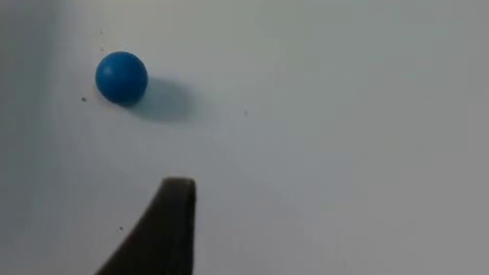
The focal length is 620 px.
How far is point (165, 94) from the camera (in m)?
0.544
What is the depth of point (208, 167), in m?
0.504
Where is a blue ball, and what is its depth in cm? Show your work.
Position in the image: (122, 76)
Opposite edges: (96, 69), (146, 86)
Span in the image = √((146 − 96)² + (86 − 69)²) = 53 px
Physical span ≈ 4.3 cm
Distance from the camera = focal length × physical span ÷ span in the image = 620 × 4.3 ÷ 53 = 50.3 cm
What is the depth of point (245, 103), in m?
0.550
